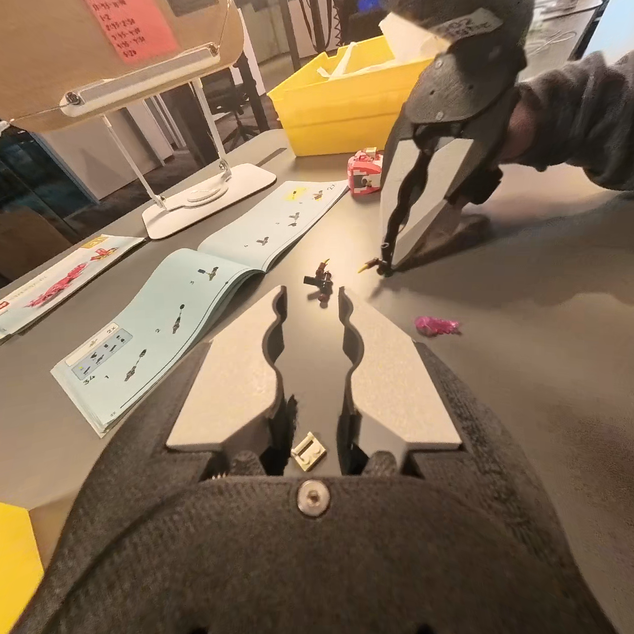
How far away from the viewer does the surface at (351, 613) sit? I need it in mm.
38

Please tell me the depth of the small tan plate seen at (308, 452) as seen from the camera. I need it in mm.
153

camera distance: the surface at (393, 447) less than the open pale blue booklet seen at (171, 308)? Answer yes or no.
yes

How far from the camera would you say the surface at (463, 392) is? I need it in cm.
7.7

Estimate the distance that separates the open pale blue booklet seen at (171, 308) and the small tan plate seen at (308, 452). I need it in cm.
20.1

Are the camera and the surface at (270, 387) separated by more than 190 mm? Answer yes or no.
no

